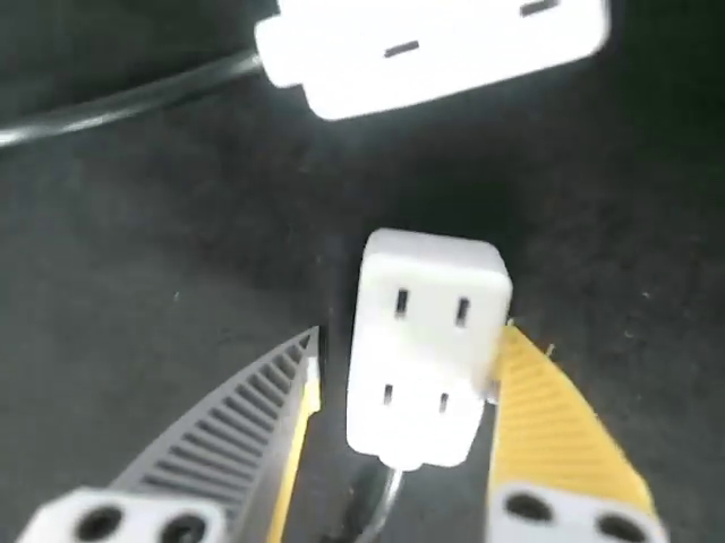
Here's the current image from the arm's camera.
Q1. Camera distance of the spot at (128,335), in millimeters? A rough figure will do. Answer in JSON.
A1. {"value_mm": 139}

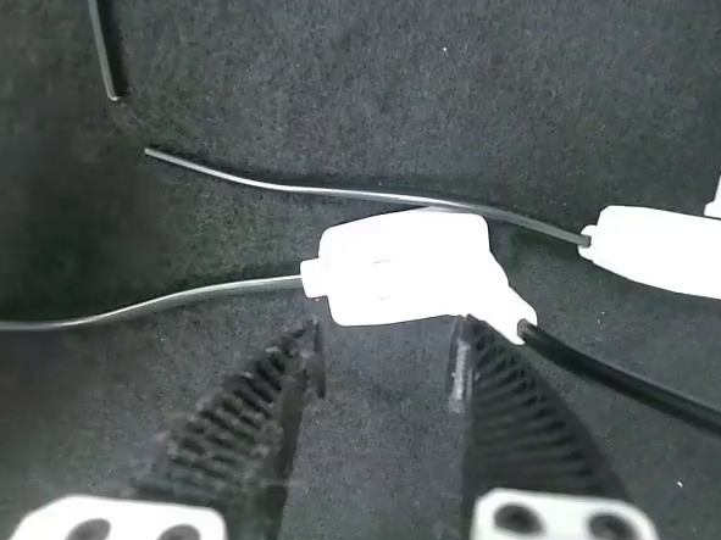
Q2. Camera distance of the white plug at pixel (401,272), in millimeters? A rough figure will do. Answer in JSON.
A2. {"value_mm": 154}

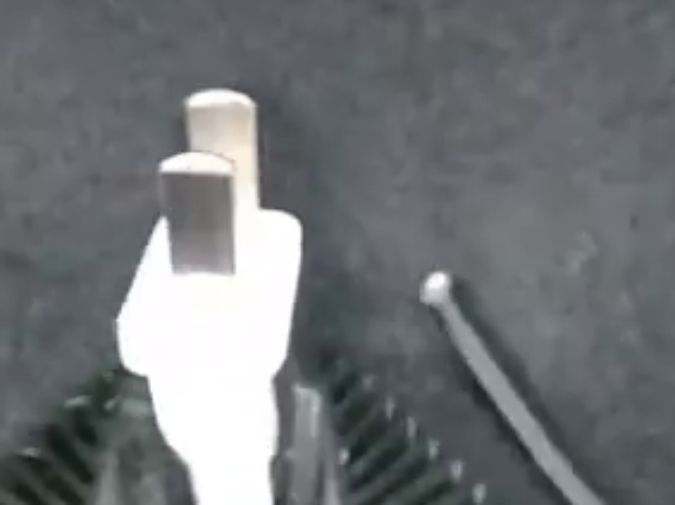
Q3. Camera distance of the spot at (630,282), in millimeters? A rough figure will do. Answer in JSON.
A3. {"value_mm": 117}

